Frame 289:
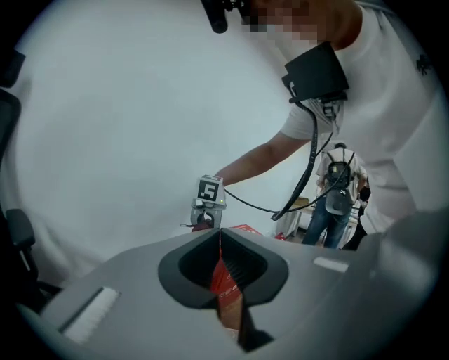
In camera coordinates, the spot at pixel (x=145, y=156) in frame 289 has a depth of 33 centimetres.
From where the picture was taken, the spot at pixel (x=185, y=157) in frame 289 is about 42 centimetres away.
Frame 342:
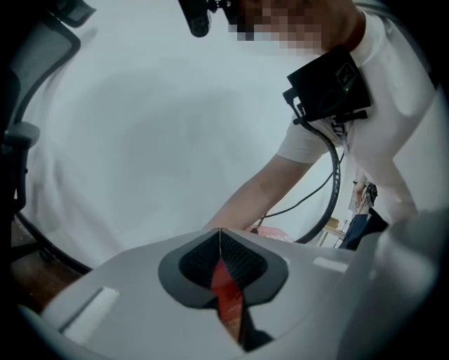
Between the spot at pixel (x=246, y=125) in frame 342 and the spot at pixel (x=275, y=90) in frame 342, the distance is 32 centimetres.
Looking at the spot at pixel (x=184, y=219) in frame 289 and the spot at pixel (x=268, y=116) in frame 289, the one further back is the spot at pixel (x=268, y=116) in frame 289.
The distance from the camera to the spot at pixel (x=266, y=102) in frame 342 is 42 centimetres.
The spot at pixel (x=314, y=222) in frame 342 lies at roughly 87 centimetres from the camera.
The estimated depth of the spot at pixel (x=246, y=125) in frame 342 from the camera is 40 centimetres.
